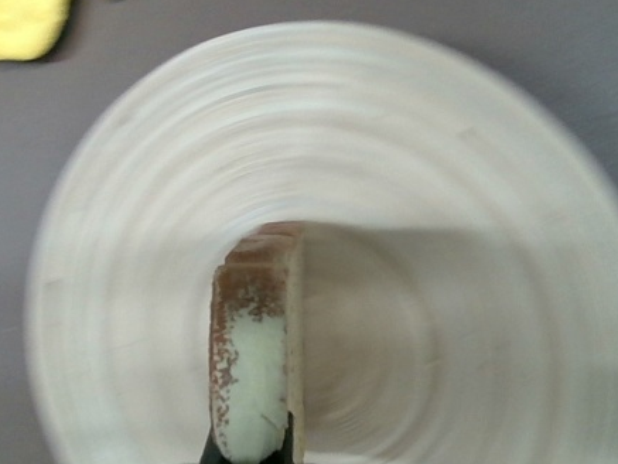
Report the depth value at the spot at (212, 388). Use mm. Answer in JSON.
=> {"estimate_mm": 126}
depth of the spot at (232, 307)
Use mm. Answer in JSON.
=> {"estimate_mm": 125}
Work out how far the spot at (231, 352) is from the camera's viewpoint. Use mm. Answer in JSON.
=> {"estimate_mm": 124}
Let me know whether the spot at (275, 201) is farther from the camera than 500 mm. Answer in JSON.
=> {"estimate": false}
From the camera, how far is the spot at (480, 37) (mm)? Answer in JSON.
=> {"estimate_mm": 248}
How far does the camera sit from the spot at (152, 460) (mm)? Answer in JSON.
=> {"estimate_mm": 309}
